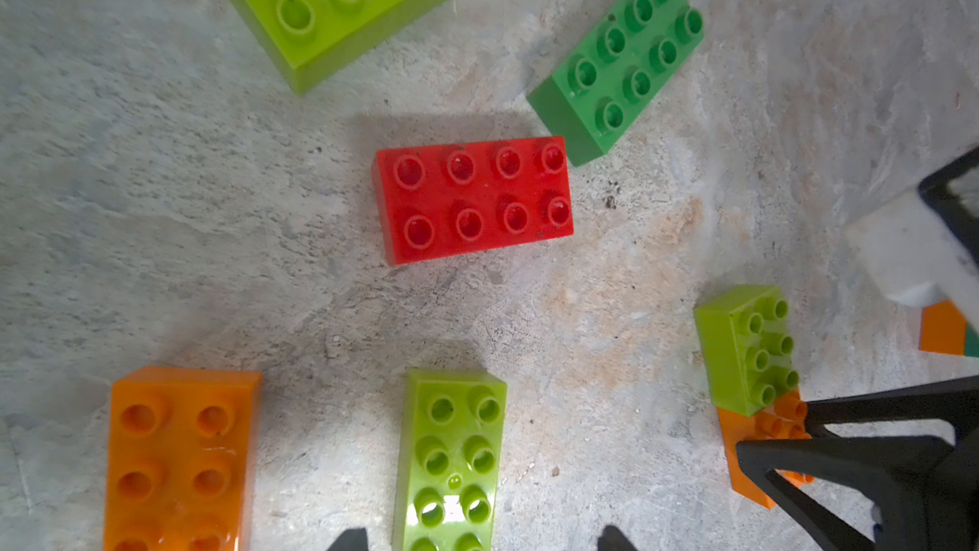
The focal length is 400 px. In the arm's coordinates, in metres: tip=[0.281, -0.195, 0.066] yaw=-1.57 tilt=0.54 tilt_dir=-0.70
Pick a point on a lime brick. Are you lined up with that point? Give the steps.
Lime brick: pixel (456, 404)
Where the gripper would land: (444, 477)
Offset right in the picture ≈ 0.004 m
Offset up in the picture ≈ 0.022 m
Picture right, in the arm's axes = (cos(yaw), sin(yaw)) = (cos(-1.57), sin(-1.57)) = (0.001, -1.000)
Picture up, in the arm's axes = (-sin(yaw), cos(yaw)) = (1.000, 0.001)
Move = offset right × picture right + offset up × picture up = 0.004 × (0.001, -1.000) + 0.022 × (1.000, 0.001) = (0.022, -0.004) m
New position = tip + move = (0.281, -0.195) + (0.022, -0.004) = (0.303, -0.199) m
Distance to move = √(0.022² + (-0.004)²) = 0.022 m
Lined up (within 0.02 m)? 0.022 ≥ 0.02, so no
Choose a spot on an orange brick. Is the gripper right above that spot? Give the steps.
Orange brick: pixel (184, 416)
Where the gripper would land: (444, 477)
Offset right in the picture ≈ -0.067 m
Offset up in the picture ≈ 0.025 m
Picture right, in the arm's axes = (cos(yaw), sin(yaw)) = (cos(-1.57), sin(-1.57)) = (0.001, -1.000)
Picture up, in the arm's axes = (-sin(yaw), cos(yaw)) = (1.000, 0.001)
Move = offset right × picture right + offset up × picture up = -0.067 × (0.001, -1.000) + 0.025 × (1.000, 0.001) = (0.025, 0.067) m
New position = tip + move = (0.281, -0.195) + (0.025, 0.067) = (0.306, -0.128) m
Distance to move = √(0.025² + 0.067²) = 0.072 m
Lined up (within 0.02 m)? 0.072 ≥ 0.02, so no
